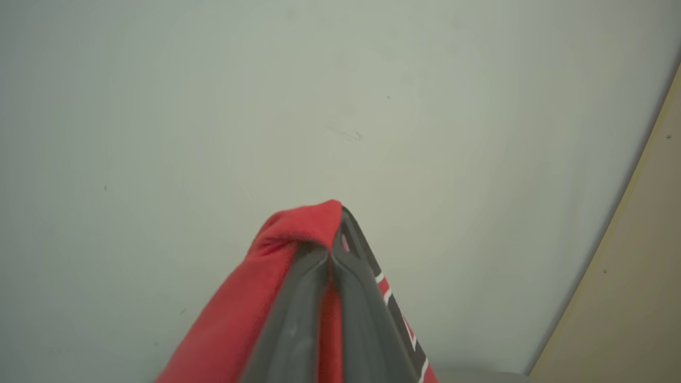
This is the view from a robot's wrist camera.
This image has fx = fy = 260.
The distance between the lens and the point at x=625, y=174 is 73.2 centimetres.
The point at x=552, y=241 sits 74.5 centimetres from the camera.
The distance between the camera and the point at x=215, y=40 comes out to 44.5 centimetres.
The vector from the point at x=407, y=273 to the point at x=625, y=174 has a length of 72.8 centimetres.
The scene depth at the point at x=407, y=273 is 66.9 centimetres.
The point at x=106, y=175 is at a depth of 46.9 centimetres.
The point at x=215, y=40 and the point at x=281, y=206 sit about 32.2 centimetres from each other.
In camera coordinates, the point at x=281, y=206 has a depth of 55.3 centimetres.
